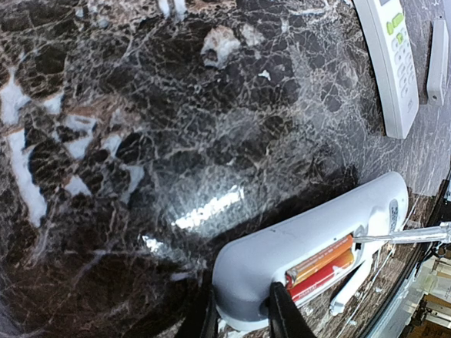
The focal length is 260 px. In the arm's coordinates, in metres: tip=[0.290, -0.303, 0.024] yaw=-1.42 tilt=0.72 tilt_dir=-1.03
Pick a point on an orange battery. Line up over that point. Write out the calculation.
Orange battery: pixel (299, 272)
Spot straight below the gripper: (243, 294)
Offset right in the picture ~ 0.020 m
Offset up in the picture ~ 0.006 m
Picture right, in the arm's axes = (cos(yaw), sin(yaw)) = (cos(-1.42), sin(-1.42)) = (0.150, -0.989)
Picture up, in the arm's axes = (-sin(yaw), cos(yaw)) = (0.989, 0.150)
Move = offset right * picture right + offset up * picture up = 0.020 * (0.150, -0.989) + 0.006 * (0.989, 0.150) = (0.009, -0.019) m
New position = tip + move = (0.290, -0.303) + (0.009, -0.019) = (0.299, -0.322) m
Distance to move = sqrt(0.009**2 + (-0.019)**2) = 0.021 m
Lined up before the move (within 0.02 m)? 0.021 >= 0.02, so no
